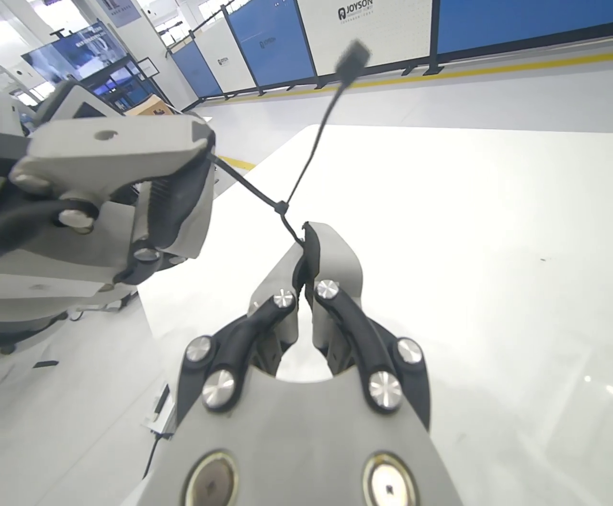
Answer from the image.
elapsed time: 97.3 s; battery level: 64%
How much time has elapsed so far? The elapsed time is 97.3 s.
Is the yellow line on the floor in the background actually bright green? No, it's yellow.
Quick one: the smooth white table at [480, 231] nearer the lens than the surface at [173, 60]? yes
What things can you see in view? I can see my gripper's jaws, another robot gripper, a dark knotted cord, a white table, blue and white panels, and a screen in the background.
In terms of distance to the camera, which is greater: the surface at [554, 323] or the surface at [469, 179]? surface at [469, 179]
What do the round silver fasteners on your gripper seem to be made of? They seem to be made of metal.
